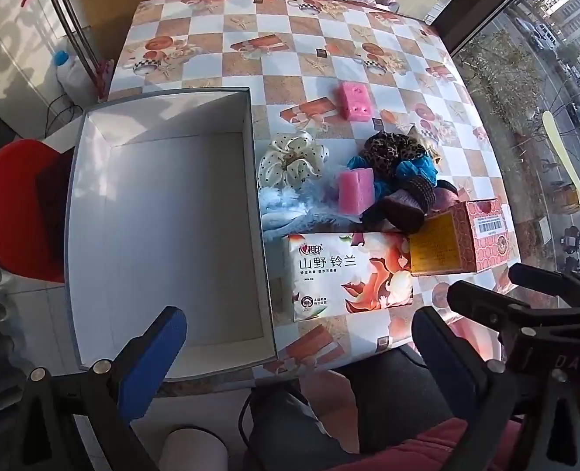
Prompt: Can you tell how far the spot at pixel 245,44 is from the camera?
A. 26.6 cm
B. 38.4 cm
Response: B

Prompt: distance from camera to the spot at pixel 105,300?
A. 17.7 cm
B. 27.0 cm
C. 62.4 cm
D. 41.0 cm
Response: B

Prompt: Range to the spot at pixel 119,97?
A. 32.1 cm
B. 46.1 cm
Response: A

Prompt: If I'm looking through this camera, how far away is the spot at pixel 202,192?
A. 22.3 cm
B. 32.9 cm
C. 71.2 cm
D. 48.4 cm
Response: B

